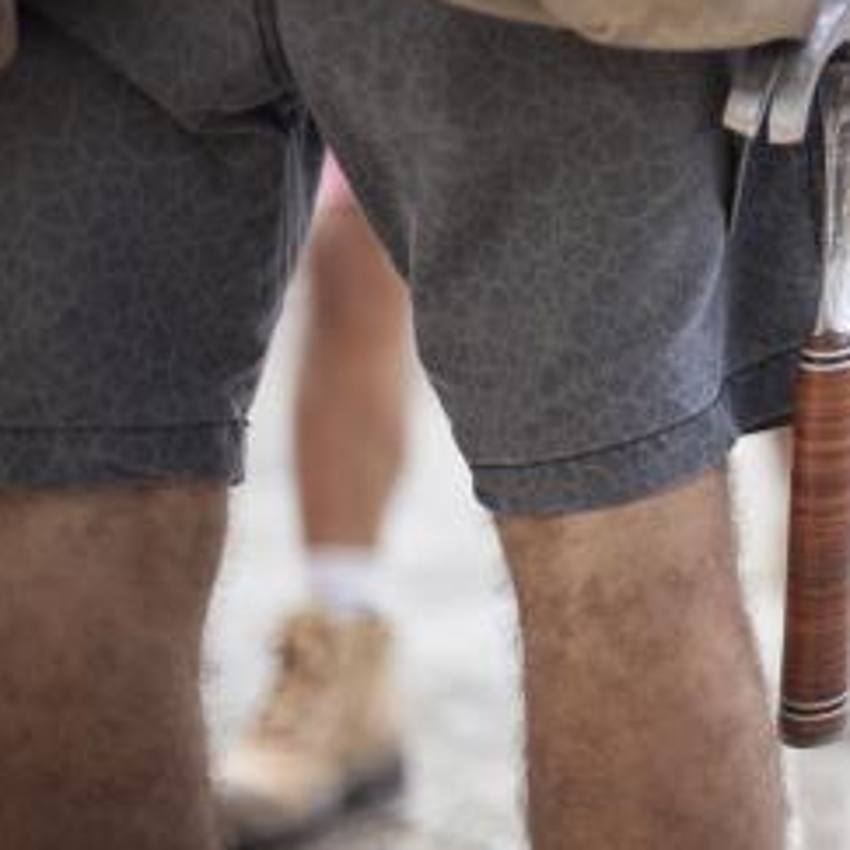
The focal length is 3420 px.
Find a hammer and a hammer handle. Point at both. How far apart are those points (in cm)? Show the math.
Hammer: at (837, 337), depth ≈ 153.7 cm
Hammer handle: at (820, 543), depth ≈ 154.1 cm
Difference across the image ≈ 9.3 cm
Depth difference = 154.1 − 153.7 = 0.4 cm
Total distance = √(difference across the image² + depth difference²) = √(9.3² + 0.4²) = 9.3 cm
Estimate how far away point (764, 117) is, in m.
1.490
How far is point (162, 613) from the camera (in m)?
1.686
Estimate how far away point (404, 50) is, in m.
1.499
